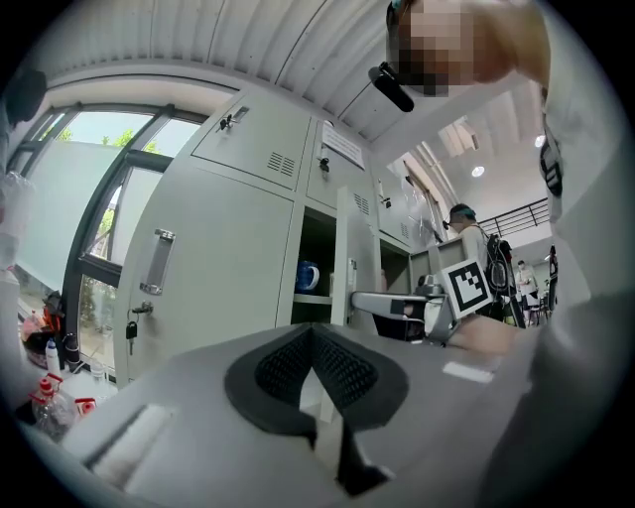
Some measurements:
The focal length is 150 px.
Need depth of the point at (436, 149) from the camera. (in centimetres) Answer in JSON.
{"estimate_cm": 347.2}
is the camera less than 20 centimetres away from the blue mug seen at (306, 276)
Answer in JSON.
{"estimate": false}
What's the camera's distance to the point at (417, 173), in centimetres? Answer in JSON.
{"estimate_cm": 403.3}
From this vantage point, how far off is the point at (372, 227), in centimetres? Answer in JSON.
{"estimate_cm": 48.4}
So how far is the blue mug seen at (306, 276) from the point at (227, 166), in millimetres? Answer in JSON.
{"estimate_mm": 325}
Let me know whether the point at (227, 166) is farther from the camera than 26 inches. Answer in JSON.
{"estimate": false}
